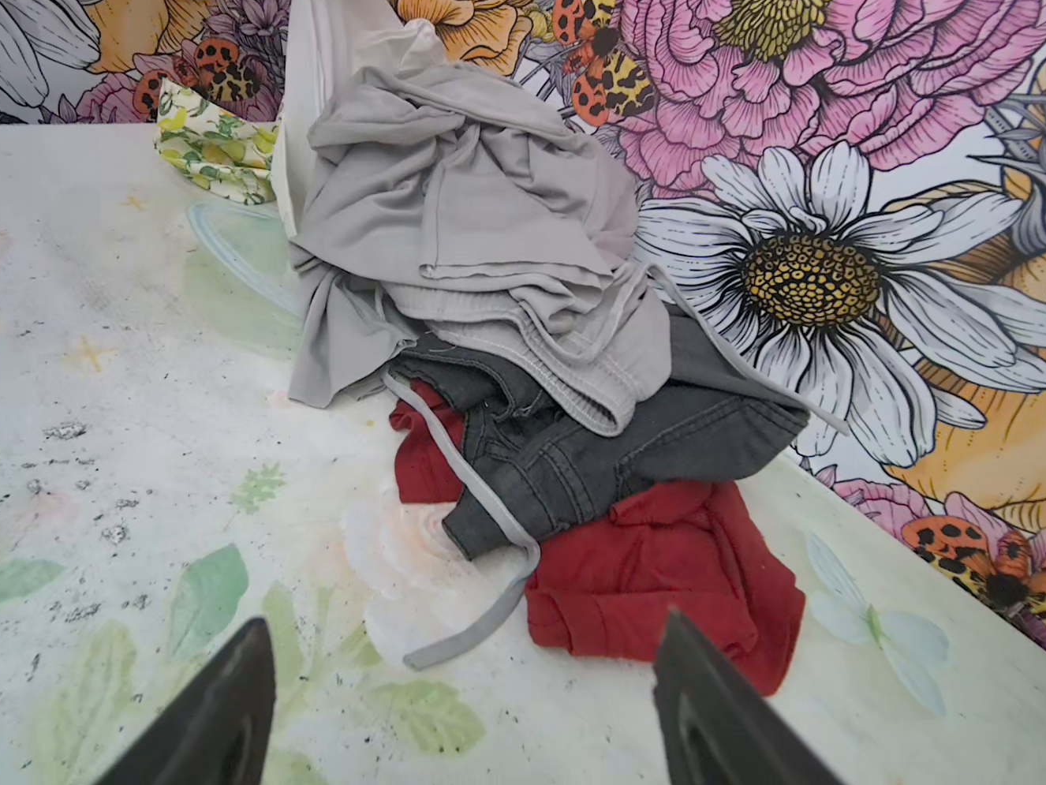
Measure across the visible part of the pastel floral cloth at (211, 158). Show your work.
True span ≈ 7.1 cm
Edges: (199, 187), (230, 114)
Span in pixels = √((230 − 199)² + (187 − 114)²) = 79 px
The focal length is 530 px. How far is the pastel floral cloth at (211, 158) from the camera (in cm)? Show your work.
Distance = focal length × true span / span in pixels = 530 × 7.1 / 79 = 47.6 cm
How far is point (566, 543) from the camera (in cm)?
31.1
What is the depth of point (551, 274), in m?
0.347
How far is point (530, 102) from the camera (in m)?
0.467
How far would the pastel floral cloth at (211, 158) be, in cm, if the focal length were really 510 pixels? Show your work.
Distance = focal length × true span / span in pixels = 510 × 7.1 / 79 = 45.8 cm
